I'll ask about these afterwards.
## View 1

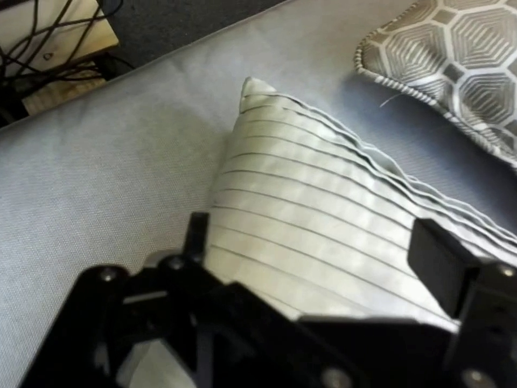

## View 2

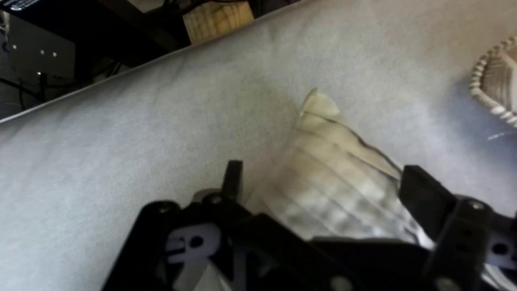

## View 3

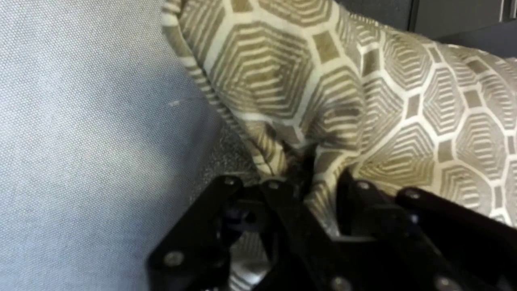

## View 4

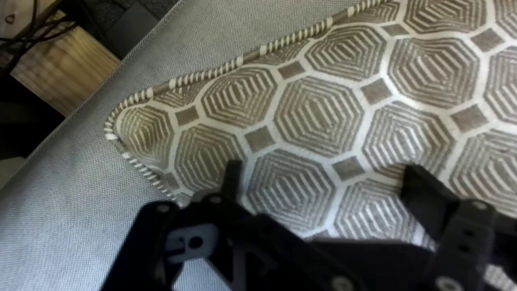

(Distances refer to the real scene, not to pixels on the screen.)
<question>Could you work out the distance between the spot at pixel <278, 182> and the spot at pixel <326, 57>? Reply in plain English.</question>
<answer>The spot at pixel <278, 182> and the spot at pixel <326, 57> are 8.1 cm apart.</answer>
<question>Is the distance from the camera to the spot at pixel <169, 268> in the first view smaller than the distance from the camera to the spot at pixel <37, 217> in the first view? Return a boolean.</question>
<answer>true</answer>
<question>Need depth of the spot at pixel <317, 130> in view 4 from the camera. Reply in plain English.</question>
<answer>The distance between the lens and the spot at pixel <317, 130> in view 4 is 16.7 cm.</answer>
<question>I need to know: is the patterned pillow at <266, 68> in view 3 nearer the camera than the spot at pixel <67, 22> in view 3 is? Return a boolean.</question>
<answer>true</answer>
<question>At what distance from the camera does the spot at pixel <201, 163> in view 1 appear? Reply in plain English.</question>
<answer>The range from the camera to the spot at pixel <201, 163> in view 1 is 33.3 cm.</answer>
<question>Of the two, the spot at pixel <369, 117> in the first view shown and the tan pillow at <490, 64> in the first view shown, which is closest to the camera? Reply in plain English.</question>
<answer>Of the two, the spot at pixel <369, 117> in the first view shown and the tan pillow at <490, 64> in the first view shown, the one nearest the camera is the tan pillow at <490, 64> in the first view shown.</answer>
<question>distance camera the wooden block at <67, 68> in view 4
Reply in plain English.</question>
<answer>The camera sees the wooden block at <67, 68> in view 4 at a depth of 49.1 cm.</answer>
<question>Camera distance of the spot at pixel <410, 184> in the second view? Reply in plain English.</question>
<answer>Relative to the camera, the spot at pixel <410, 184> in the second view sits at a depth of 14.9 cm.</answer>
